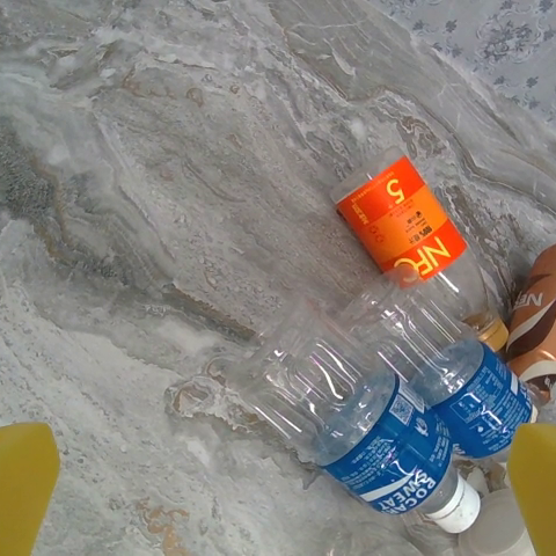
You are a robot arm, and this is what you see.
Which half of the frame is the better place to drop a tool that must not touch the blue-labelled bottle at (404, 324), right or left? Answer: left
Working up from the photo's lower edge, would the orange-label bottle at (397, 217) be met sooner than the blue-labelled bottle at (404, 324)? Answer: no
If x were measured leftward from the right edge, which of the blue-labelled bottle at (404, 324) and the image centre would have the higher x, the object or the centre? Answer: the centre
